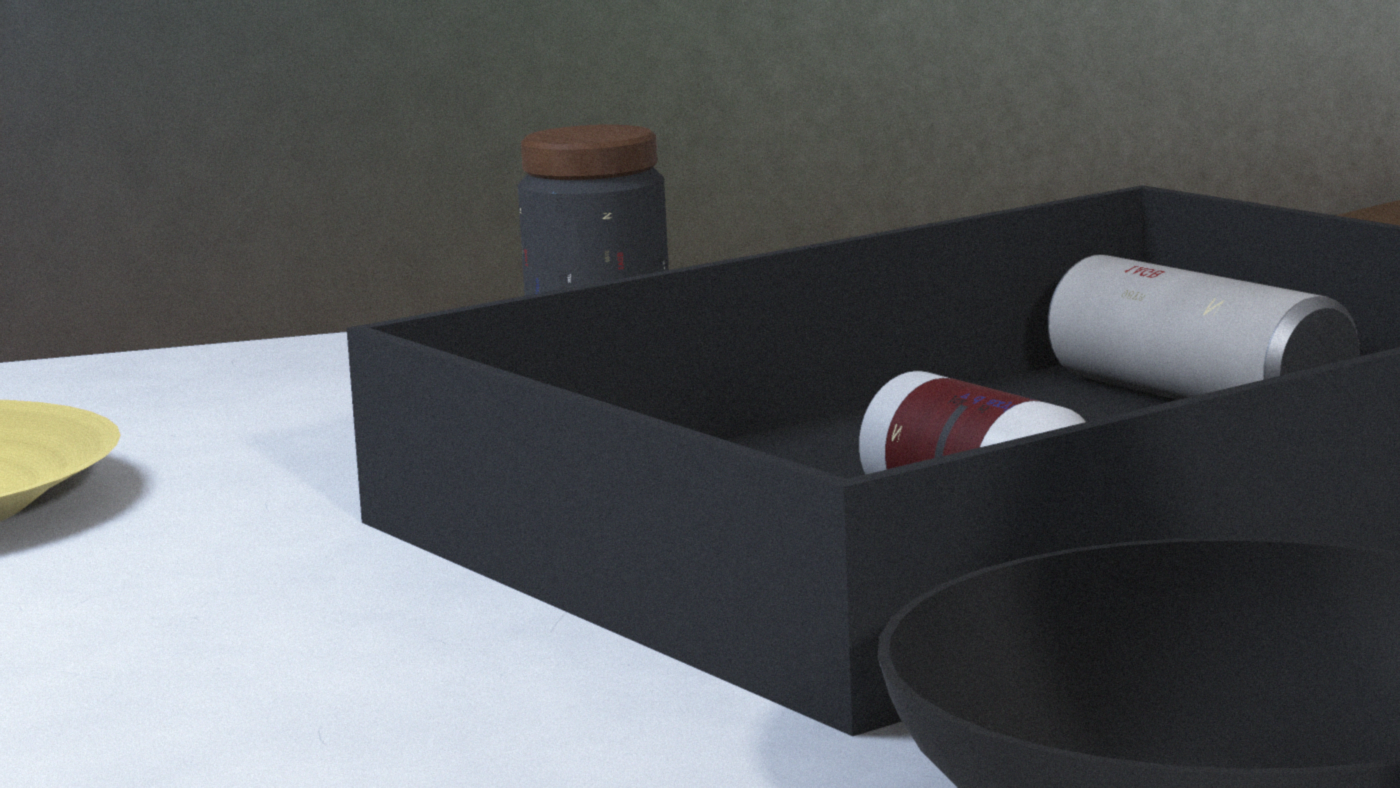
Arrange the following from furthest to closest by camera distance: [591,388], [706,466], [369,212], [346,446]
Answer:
[369,212] > [346,446] > [591,388] > [706,466]

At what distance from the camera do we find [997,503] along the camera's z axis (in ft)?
2.72

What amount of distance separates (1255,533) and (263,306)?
3.11 metres

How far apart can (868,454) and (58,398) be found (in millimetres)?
437

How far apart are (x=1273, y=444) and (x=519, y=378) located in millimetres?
249

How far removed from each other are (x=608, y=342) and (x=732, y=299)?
0.198ft

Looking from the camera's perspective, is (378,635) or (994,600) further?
(378,635)

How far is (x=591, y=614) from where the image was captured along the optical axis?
0.92 metres

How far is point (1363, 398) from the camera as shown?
912 millimetres

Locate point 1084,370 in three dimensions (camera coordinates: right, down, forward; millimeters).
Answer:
(163, -10, 1187)

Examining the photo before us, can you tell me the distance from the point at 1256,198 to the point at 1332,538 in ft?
14.71

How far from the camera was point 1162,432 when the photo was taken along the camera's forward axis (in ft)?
2.83

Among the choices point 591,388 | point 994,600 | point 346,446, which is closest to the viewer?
point 994,600

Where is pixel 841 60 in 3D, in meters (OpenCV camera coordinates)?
(0.229, -0.540, 4.543)

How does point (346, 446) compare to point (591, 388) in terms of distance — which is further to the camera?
point (346, 446)

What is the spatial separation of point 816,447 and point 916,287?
0.10 m

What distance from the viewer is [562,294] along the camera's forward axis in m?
1.08

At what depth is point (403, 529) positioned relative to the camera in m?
1.02

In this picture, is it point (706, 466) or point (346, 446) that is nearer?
point (706, 466)

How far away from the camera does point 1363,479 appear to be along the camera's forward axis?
0.92 metres

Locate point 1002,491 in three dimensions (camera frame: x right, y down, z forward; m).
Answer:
(0.089, 0.029, 0.828)

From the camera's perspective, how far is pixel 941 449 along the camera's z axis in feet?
3.22

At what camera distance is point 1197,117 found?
514.9cm
